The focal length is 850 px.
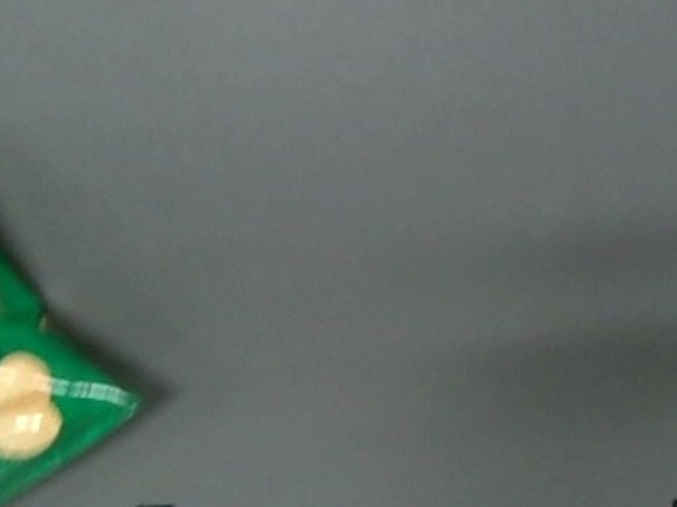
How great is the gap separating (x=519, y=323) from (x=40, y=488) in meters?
0.329

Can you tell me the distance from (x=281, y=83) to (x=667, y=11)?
22.9 centimetres

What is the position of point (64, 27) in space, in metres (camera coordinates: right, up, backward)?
(-0.154, 0.130, -0.511)

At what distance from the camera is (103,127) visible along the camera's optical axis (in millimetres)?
523

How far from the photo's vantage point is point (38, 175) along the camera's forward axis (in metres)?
0.535

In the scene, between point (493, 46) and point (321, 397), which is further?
point (321, 397)

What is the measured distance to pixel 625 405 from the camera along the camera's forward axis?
527mm

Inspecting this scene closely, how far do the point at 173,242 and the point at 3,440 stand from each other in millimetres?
143

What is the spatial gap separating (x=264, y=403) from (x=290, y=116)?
7.24 inches

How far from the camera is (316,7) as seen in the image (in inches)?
19.31

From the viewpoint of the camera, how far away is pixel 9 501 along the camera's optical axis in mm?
594

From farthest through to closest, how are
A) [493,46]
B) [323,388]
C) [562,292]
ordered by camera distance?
[323,388]
[562,292]
[493,46]

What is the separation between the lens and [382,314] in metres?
0.532

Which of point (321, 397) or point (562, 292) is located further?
point (321, 397)

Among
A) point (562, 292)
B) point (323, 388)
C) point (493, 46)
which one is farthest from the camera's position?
point (323, 388)

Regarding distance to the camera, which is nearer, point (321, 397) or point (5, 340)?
point (5, 340)

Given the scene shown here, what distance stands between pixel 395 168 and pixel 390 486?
0.211 m

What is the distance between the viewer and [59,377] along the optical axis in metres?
0.510

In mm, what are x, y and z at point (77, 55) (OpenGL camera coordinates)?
(-148, 115, -515)

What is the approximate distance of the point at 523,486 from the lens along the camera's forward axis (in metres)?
0.550

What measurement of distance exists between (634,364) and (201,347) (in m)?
0.274

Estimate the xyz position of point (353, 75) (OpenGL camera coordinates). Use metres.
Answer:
(0.010, 0.104, -0.497)

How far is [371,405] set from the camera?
54.8 cm
